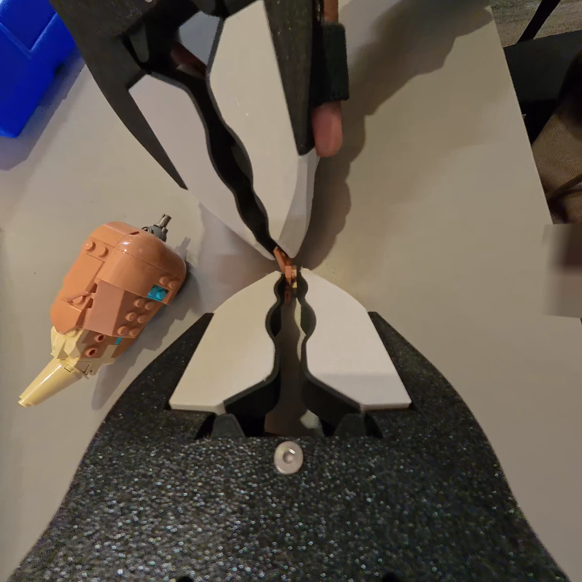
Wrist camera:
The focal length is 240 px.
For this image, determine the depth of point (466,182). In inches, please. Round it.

6 in.

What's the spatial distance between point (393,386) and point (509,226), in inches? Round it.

6 in.

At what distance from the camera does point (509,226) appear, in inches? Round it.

6 in.

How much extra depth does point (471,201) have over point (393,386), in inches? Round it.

3 in.

